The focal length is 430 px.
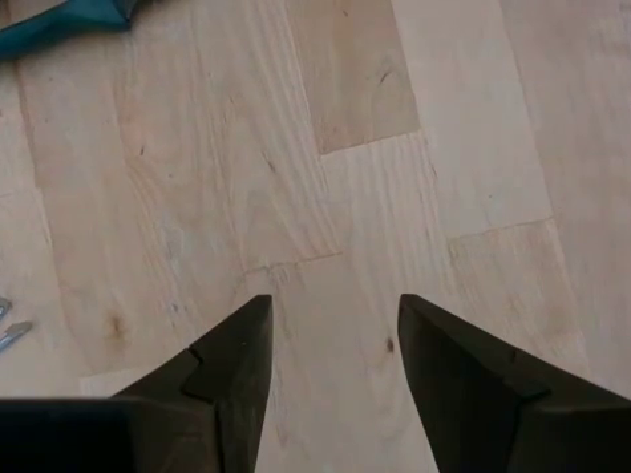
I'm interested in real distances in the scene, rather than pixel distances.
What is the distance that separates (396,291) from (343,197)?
49 millimetres

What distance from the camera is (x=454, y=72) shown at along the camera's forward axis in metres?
0.199

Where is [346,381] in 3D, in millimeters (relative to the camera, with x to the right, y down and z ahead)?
(14, 66, 196)

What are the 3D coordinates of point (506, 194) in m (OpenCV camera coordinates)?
(0.085, -0.019, 0.196)

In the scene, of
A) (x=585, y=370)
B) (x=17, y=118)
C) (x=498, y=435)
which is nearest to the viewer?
(x=498, y=435)

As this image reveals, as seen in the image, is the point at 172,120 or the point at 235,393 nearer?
the point at 235,393

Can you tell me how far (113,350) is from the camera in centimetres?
20.4

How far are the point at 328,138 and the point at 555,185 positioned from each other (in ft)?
0.337

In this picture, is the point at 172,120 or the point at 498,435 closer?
the point at 498,435

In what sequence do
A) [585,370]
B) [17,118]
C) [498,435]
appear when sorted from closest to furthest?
[498,435] < [585,370] < [17,118]

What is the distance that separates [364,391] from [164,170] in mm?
141

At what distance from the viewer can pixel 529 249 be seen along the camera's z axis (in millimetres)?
194

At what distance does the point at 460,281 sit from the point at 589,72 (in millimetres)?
109

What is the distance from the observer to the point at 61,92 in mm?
212

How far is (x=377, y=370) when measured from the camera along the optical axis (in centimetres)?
19.6

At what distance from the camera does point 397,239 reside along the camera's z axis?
198 mm

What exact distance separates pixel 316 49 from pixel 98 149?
0.118 m

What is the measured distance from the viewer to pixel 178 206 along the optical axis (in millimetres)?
205

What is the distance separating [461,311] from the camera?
19.4 centimetres

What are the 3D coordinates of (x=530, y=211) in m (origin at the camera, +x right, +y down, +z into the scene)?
(0.095, -0.011, 0.195)

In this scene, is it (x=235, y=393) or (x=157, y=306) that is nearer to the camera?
(x=235, y=393)

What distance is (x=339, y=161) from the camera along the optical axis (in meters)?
0.201

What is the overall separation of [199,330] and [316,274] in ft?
0.202
